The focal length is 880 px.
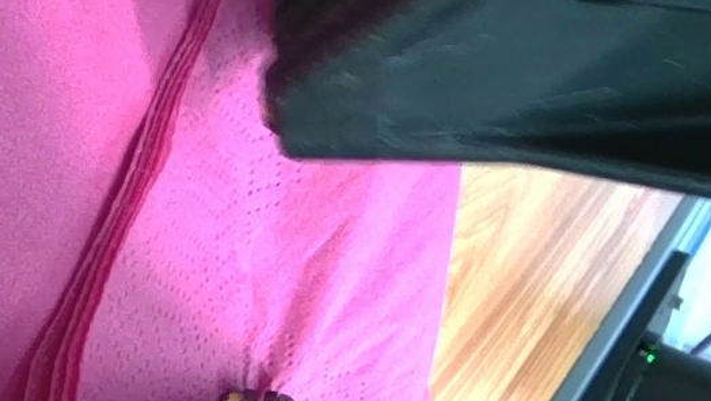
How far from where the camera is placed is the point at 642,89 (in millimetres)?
100

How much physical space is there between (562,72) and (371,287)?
0.236 ft

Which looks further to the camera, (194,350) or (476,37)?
(194,350)

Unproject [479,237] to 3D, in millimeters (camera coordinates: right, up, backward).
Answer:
(31, -10, -235)

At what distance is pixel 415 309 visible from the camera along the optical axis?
179 millimetres

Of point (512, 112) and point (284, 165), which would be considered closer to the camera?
point (512, 112)

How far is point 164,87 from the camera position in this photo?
0.350 feet

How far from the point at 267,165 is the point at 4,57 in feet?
0.15

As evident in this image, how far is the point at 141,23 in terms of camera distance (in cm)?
10.1

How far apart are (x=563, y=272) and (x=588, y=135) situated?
24.4cm

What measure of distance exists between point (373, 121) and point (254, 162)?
0.092 feet

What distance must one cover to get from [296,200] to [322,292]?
20 mm

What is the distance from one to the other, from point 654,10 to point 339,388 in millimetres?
92

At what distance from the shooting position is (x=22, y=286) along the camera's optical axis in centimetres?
9.6

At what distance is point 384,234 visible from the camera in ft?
0.52

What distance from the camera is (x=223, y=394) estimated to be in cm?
13.0

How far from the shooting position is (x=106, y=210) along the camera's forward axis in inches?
4.14

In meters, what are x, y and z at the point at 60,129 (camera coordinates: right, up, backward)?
(-0.032, 0.008, -0.095)

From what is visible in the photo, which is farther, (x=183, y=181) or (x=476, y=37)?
(x=183, y=181)

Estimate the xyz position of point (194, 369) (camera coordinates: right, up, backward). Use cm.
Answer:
(-2.3, -2.4, -12.3)

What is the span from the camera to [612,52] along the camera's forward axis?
0.312 ft
